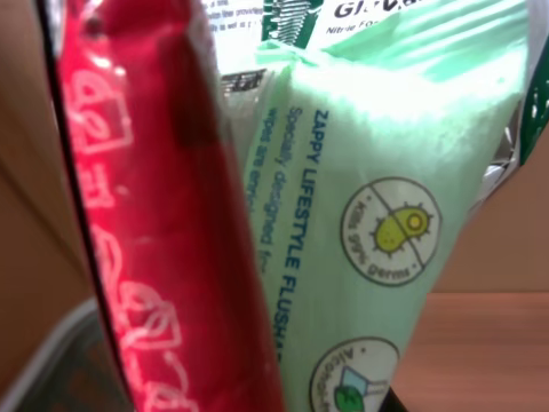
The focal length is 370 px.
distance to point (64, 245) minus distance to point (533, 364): 12.7 centimeters
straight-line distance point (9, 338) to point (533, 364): 74.7 centimeters
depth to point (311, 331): 7.1 centimeters
